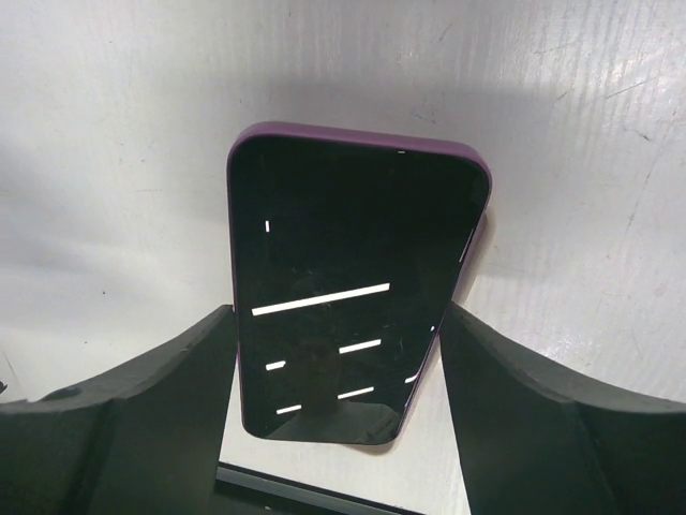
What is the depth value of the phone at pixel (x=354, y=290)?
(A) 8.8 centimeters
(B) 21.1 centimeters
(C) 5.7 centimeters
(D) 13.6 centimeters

D

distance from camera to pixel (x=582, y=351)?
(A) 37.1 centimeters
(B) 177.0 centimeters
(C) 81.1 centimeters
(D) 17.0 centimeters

D

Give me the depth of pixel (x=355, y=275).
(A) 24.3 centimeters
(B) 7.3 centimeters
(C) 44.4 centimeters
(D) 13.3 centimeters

D

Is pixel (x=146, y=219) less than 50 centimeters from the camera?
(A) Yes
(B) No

A

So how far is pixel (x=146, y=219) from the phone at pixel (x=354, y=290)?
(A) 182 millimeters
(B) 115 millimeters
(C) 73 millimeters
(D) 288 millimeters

B

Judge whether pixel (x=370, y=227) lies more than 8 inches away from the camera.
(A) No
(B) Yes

A

